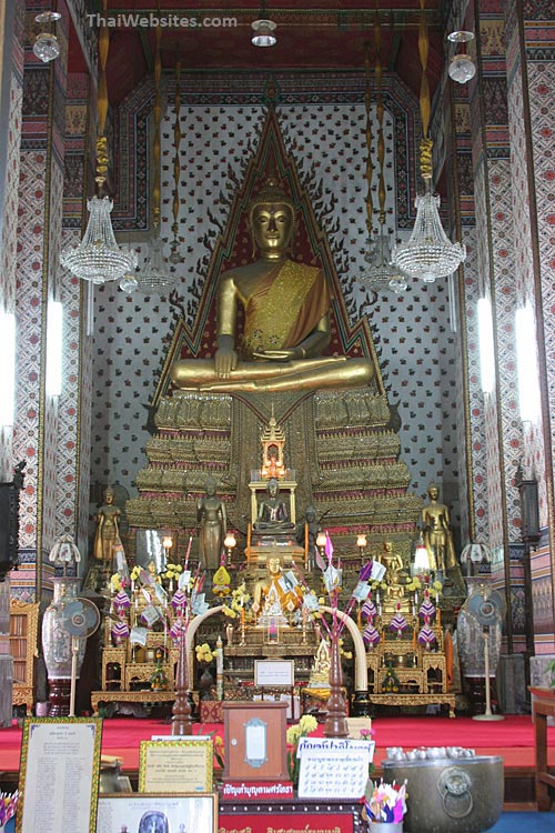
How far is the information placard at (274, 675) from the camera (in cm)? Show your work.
Opposite edges: (254, 673), (294, 673)
Actual span ≈ 25.4 cm
Apparent span = 294 - 254 = 40 px
Focal length ≈ 1110 px
Depth = focal length * actual span / apparent span = 1110 * 25.4 / 40 = 704.9 cm
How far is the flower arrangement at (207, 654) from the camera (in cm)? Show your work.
Opposite edges: (195, 653), (222, 653)
Actual span ≈ 20.0 cm
Apparent span = 222 - 195 = 27 px
Depth = focal length * actual span / apparent span = 1110 * 20.0 / 27 = 822.2 cm
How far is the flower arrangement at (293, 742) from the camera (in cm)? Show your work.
Opposite edges: (314, 716), (290, 779)
Actual span ≈ 24.6 cm
Apparent span = sqrt((314 - 290)^2 + (779 - 716)^2) = 67 px
Depth = focal length * actual span / apparent span = 1110 * 24.6 / 67 = 407.6 cm
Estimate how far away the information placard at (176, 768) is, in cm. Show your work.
Opposite edges: (138, 766), (213, 766)
Actual span ≈ 22.8 cm
Apparent span = 213 - 138 = 75 px
Depth = focal length * actual span / apparent span = 1110 * 22.8 / 75 = 337.4 cm
